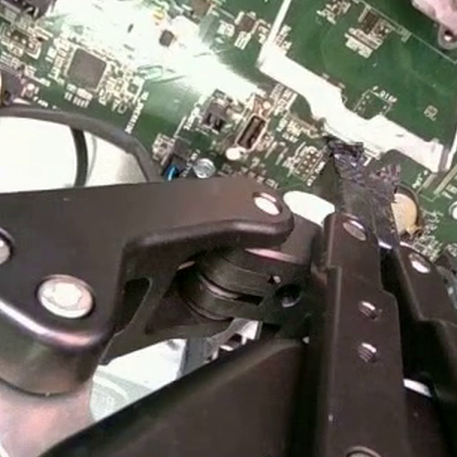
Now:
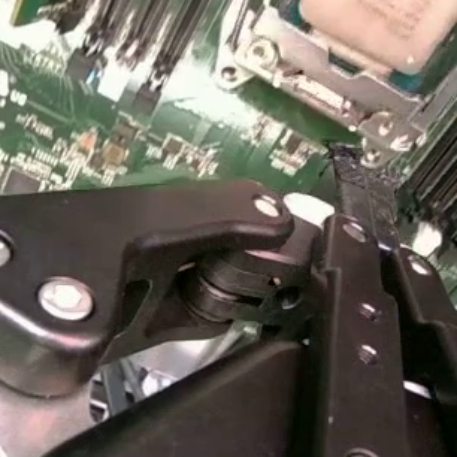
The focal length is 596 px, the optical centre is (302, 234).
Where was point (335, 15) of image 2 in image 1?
out of view
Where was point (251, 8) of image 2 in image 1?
out of view
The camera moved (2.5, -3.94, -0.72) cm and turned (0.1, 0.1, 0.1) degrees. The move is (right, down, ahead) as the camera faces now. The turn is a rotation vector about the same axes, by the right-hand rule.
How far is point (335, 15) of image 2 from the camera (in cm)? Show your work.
In image 1: out of view, so can't triangulate
Estimated depth ≈ 17.2 cm
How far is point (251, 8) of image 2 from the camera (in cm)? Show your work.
In image 1: out of view, so can't triangulate
Estimated depth ≈ 17.6 cm
